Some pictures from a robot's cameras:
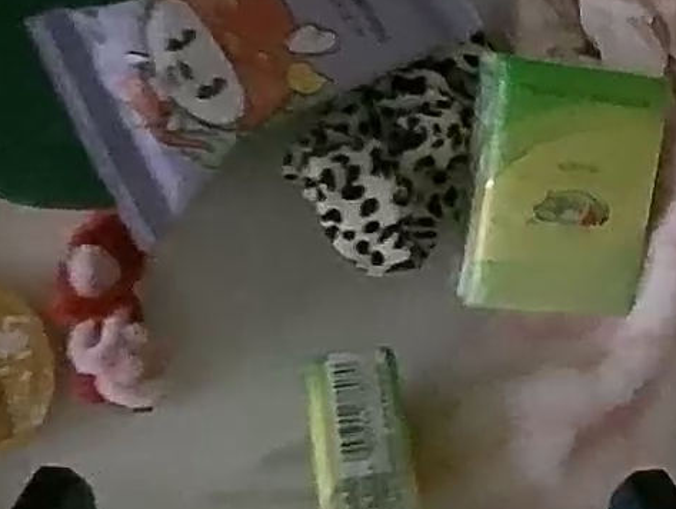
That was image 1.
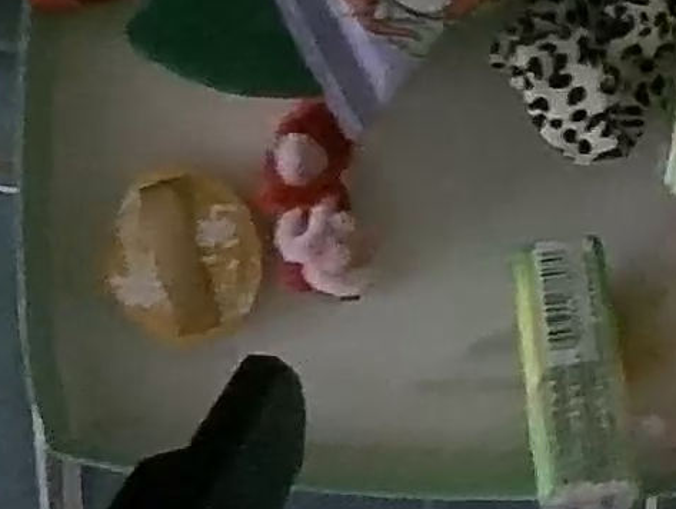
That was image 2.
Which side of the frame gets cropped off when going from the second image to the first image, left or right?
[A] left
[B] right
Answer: [A] left
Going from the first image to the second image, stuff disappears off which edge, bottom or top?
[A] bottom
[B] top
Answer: [B] top
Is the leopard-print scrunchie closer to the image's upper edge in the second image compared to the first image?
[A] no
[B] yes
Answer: [B] yes
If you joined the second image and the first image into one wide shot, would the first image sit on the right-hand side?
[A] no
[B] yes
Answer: [B] yes
